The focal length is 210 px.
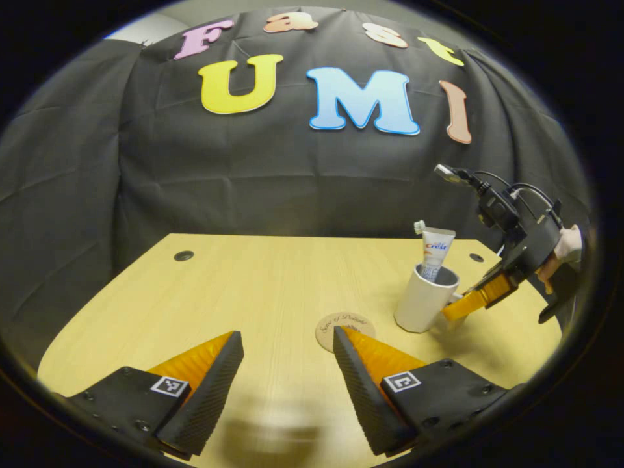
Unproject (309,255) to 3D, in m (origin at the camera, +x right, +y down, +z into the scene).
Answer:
(-0.006, 0.068, 0.569)

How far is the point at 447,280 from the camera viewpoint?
12.06 inches

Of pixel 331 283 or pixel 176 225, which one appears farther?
pixel 176 225

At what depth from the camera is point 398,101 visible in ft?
1.933

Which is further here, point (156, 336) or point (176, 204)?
point (176, 204)

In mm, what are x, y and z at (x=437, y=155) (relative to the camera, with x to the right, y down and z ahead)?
(505, -346, 656)

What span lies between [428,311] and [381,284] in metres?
0.168

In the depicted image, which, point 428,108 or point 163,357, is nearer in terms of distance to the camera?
point 163,357

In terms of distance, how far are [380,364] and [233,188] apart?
30.68 inches

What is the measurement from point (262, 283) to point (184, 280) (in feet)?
0.643

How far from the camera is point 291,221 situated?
77.8 cm

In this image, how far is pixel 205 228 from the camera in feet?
2.614

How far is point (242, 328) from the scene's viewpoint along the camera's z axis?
0.310m

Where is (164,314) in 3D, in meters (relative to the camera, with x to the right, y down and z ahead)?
(-0.286, 0.182, 0.307)

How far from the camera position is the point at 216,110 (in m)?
0.618

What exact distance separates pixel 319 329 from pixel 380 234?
0.559m

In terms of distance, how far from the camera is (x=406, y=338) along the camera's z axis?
0.971 ft

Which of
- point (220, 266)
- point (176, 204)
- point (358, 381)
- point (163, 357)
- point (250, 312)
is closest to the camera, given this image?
point (358, 381)

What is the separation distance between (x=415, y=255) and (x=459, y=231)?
40.7 centimetres

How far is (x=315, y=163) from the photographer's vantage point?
69.9 centimetres

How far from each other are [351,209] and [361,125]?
35.7cm

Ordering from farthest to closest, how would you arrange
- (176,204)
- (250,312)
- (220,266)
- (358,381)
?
(176,204), (220,266), (250,312), (358,381)

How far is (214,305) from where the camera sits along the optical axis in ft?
1.178
